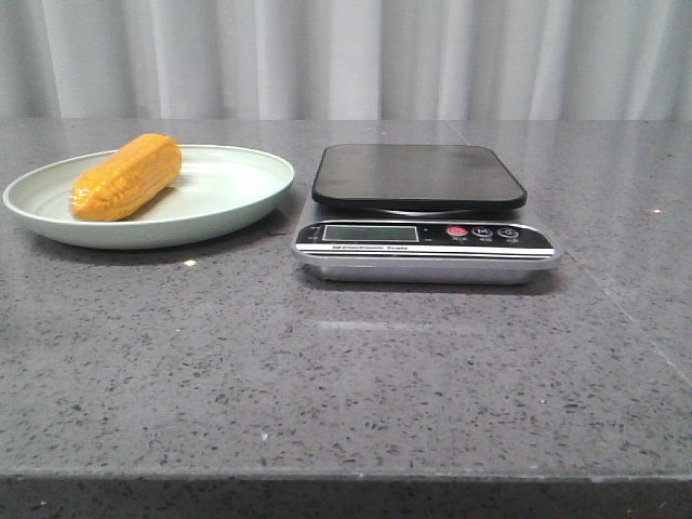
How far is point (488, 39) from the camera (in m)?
0.78
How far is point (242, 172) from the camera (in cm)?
46.6
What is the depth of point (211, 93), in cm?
79.2
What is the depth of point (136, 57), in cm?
81.6
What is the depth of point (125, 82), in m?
0.81
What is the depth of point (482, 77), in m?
0.79
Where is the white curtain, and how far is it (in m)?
(62, 61), 0.737 m
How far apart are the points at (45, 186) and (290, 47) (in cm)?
45.6
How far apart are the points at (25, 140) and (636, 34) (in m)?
0.91
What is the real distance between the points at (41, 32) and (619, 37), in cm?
86.6
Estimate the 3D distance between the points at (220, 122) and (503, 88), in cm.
44.2
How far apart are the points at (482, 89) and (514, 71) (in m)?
0.06
